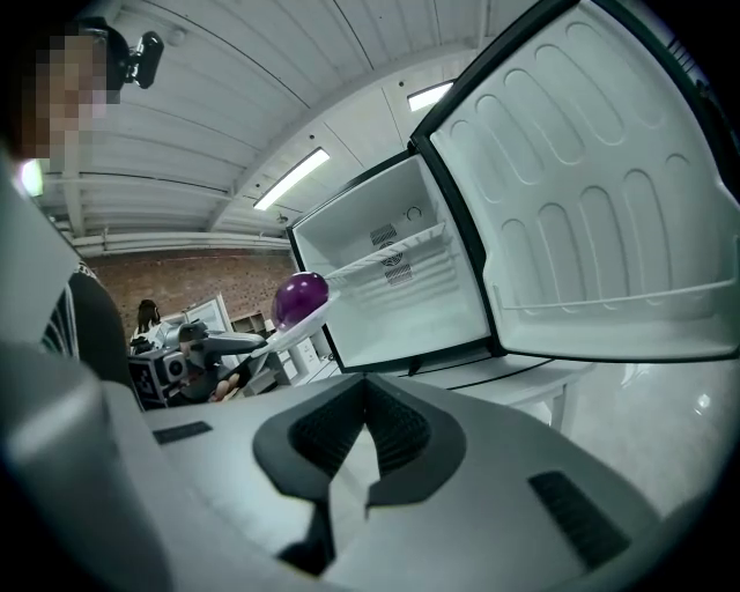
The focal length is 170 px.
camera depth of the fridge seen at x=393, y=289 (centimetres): 61.2
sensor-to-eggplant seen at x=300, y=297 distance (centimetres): 15.2
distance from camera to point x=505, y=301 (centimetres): 22.5
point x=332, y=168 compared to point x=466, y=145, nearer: point x=466, y=145
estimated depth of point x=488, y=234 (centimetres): 23.6
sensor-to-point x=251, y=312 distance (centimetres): 266.9
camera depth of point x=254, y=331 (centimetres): 259.2
